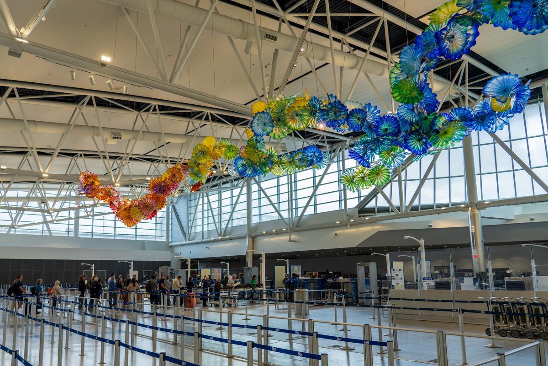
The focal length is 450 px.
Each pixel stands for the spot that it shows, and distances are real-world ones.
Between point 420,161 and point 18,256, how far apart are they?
39.0 meters

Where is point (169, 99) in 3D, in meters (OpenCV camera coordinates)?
(-5.12, -4.07, 22.11)

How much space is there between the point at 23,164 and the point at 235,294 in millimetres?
17104

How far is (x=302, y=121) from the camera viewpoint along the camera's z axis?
35.0 feet

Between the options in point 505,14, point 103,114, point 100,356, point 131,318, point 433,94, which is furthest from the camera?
point 103,114

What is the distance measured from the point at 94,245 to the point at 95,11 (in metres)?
40.4

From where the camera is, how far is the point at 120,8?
1385 centimetres

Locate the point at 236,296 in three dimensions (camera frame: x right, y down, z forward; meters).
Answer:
(-1.94, 5.90, 23.62)

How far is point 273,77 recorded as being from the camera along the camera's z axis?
562 inches

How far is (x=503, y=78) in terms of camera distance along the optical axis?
816cm

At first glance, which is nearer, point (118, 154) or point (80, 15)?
point (80, 15)

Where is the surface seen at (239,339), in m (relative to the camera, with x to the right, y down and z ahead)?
(-0.99, 4.43, 12.85)

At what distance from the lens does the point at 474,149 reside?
29.8 metres

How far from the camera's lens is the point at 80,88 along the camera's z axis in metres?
20.2

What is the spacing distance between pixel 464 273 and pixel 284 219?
857 inches

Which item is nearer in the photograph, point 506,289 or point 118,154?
point 506,289

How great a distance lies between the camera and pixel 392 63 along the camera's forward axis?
61.4 ft

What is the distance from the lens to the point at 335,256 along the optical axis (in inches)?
1795

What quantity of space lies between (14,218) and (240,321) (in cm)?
3343

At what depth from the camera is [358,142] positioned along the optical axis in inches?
405

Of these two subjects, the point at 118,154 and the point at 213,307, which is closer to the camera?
the point at 213,307

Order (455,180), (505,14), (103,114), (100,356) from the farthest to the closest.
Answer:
(455,180) → (103,114) → (100,356) → (505,14)

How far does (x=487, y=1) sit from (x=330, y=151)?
29504mm
